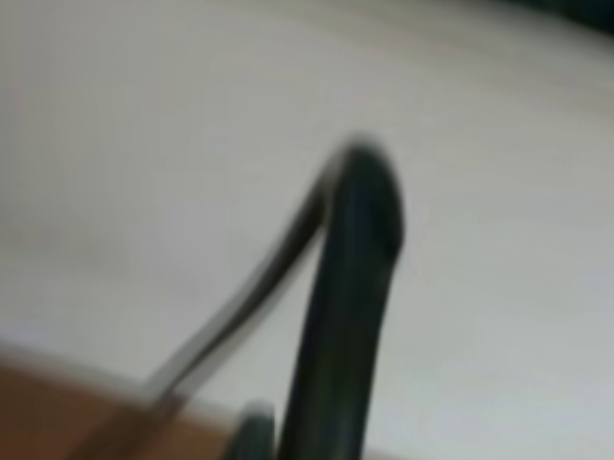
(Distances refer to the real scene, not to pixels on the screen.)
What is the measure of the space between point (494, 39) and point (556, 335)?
240 mm

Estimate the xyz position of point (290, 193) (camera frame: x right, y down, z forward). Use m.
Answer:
(-0.012, -0.027, 0.512)

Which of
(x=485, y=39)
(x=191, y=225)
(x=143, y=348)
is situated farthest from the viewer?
(x=143, y=348)

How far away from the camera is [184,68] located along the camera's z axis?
0.472 meters

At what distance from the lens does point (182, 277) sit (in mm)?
556

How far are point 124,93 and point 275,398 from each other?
290mm

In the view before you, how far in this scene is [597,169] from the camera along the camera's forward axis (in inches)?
19.03

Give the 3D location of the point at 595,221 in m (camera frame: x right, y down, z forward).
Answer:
(0.206, -0.007, 0.503)

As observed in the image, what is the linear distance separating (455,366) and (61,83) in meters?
0.373

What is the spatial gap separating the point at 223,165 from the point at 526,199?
21.7 cm

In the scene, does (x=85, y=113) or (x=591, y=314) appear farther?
(x=591, y=314)

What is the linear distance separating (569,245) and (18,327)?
44.9 centimetres

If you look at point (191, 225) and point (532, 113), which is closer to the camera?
point (532, 113)

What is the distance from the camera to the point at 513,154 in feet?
1.585

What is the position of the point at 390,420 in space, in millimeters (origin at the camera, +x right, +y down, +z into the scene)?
(71, 163, 612)

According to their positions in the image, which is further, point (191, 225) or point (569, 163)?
point (191, 225)

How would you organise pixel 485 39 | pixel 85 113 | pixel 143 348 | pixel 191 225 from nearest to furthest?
pixel 485 39, pixel 85 113, pixel 191 225, pixel 143 348

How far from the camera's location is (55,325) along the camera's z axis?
0.590 m

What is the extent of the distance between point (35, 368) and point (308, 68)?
0.350 metres

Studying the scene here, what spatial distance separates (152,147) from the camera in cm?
50.3

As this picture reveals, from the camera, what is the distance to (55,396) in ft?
1.909

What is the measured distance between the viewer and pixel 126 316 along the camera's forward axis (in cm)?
58.0

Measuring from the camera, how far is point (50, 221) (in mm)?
540
